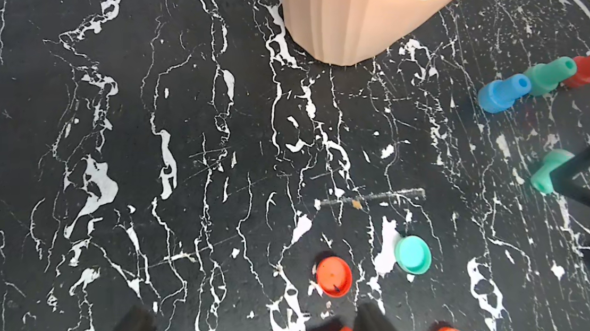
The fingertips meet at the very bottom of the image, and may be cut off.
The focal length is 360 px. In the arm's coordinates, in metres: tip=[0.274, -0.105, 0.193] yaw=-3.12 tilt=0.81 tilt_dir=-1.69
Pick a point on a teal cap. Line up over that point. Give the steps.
Teal cap: at (412, 248)
Where the gripper would land: (224, 281)
Gap right in the image ≈ 0.146 m
Gap up in the image ≈ 0.021 m
Image right, in the arm's axes = (cos(yaw), sin(yaw)) = (cos(-3.12), sin(-3.12)) = (-1.000, -0.022)
Image up, in the arm's axes = (-sin(yaw), cos(yaw)) = (0.022, -1.000)
Move = gap right × image right + gap up × image up = 0.146 × (-1.000, -0.022) + 0.021 × (0.022, -1.000) = (-0.146, -0.024) m
Goal = tip + move = (0.274, -0.105) + (-0.146, -0.024) = (0.128, -0.129) m
Length of the move = √((-0.146)² + (-0.024)²) = 0.148 m
Lined up already (within 0.02 m)? 0.148 ≥ 0.02, so no
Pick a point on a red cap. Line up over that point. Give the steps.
Red cap: at (334, 275)
Where the gripper would land: (224, 281)
Gap right in the image ≈ 0.083 m
Gap up in the image ≈ 0.003 m
Image right, in the arm's axes = (cos(yaw), sin(yaw)) = (cos(-3.12), sin(-3.12)) = (-1.000, -0.022)
Image up, in the arm's axes = (-sin(yaw), cos(yaw)) = (0.022, -1.000)
Move = gap right × image right + gap up × image up = 0.083 × (-1.000, -0.022) + 0.003 × (0.022, -1.000) = (-0.083, -0.005) m
Goal = tip + move = (0.274, -0.105) + (-0.083, -0.005) = (0.191, -0.110) m
Length of the move = √((-0.083)² + (-0.005)²) = 0.083 m
Lined up already (within 0.02 m)? 0.083 ≥ 0.02, so no
